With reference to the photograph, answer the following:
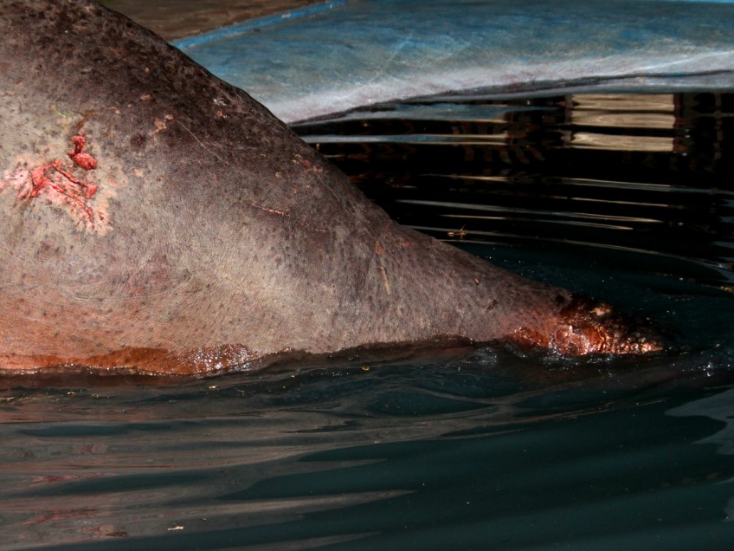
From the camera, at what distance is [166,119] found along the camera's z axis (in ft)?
16.1

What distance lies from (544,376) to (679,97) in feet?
17.0

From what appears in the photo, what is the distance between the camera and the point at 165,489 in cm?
417

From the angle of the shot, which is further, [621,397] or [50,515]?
[621,397]

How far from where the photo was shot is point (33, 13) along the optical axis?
16.5 ft

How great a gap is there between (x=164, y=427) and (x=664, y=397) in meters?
1.49

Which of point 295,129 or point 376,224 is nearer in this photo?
point 376,224

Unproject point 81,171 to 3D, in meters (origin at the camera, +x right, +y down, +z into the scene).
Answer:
(-0.84, -0.30, 4.76)

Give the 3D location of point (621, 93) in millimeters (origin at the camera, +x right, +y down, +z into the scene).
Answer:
(1550, -1109, 10016)

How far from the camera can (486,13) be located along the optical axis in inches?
464

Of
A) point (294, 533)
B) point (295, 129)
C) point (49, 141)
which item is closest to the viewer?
point (294, 533)

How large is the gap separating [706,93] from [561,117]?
121 cm

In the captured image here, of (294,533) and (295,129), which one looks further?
(295,129)

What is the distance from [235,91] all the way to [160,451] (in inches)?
54.1

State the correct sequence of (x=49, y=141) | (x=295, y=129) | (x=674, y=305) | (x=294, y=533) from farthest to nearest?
(x=295, y=129) → (x=674, y=305) → (x=49, y=141) → (x=294, y=533)

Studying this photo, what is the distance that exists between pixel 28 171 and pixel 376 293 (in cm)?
114

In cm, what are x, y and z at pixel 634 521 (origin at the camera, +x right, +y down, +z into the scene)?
(65, 60, 402)

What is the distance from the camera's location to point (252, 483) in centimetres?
423

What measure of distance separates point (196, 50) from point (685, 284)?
492cm

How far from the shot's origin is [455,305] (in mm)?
5220

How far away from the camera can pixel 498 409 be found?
4.79 metres

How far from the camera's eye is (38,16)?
5.03 m

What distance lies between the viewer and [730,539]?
12.8 feet
